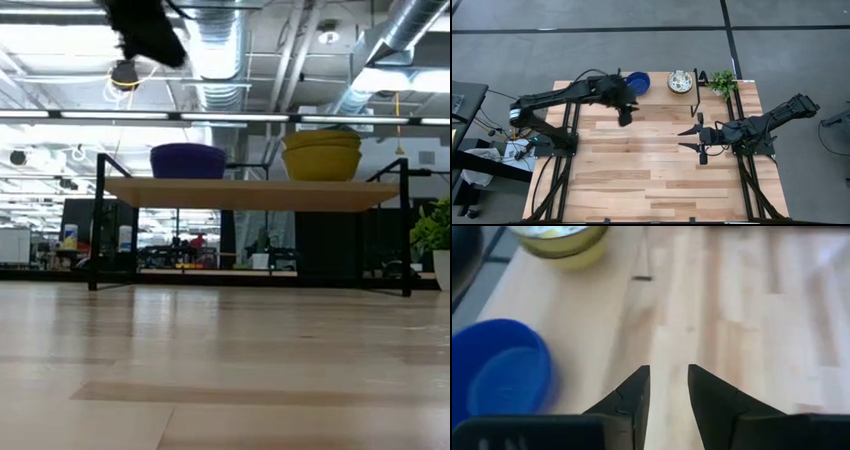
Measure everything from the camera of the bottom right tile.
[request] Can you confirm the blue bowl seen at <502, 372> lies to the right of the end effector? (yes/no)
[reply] no
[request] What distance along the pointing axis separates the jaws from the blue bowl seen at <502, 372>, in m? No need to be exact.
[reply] Along where the gripper points, the separation between its tips and the blue bowl seen at <502, 372> is 0.12 m.
